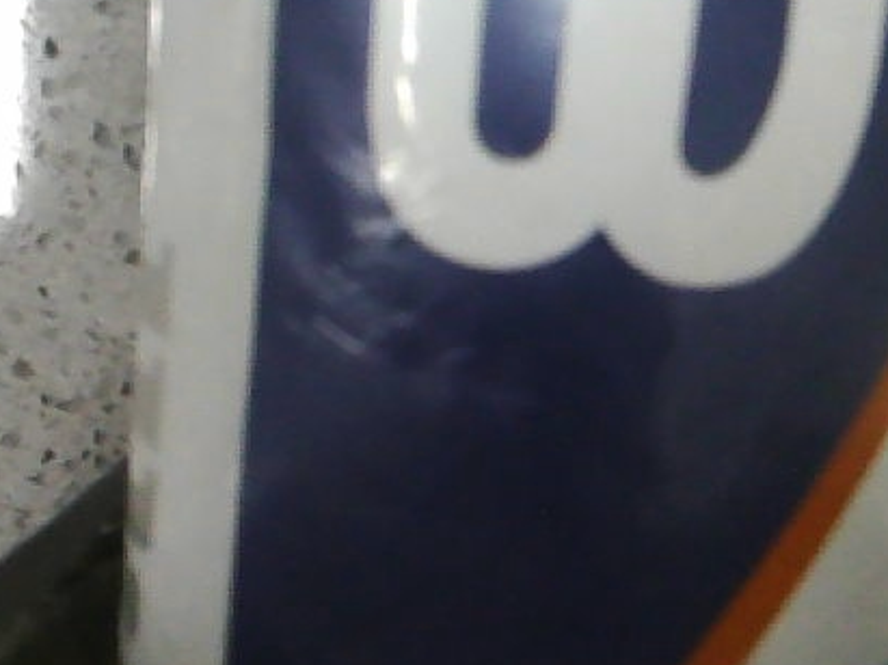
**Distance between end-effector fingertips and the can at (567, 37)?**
About 2.6 in.

